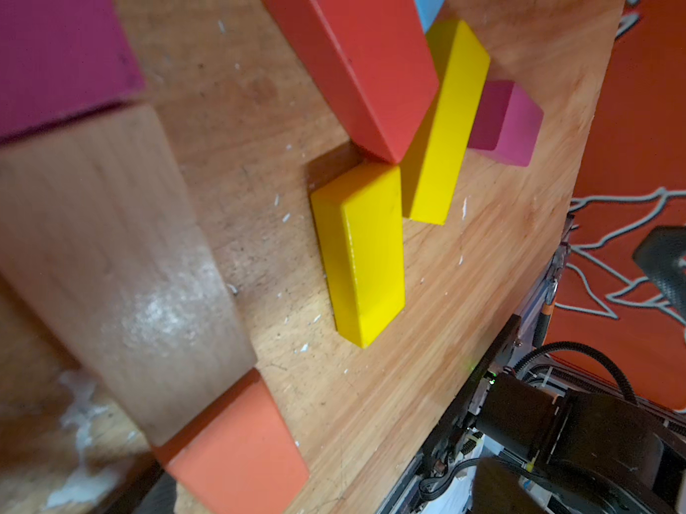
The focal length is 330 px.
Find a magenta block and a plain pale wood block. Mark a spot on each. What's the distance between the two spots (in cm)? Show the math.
Magenta block: pixel (507, 125), depth ~ 15.4 cm
Plain pale wood block: pixel (71, 205), depth ~ 5.0 cm
Gap across the image ~ 13.7 cm
Depth gap = 15.4 - 5.0 = 10.4 cm
Total distance = sqrt(gap across the image**2 + depth gap**2) = sqrt(13.7**2 + 10.4**2) = 17.2 cm
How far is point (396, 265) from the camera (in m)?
0.123
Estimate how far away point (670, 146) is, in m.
0.378
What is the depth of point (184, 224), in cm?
6.2
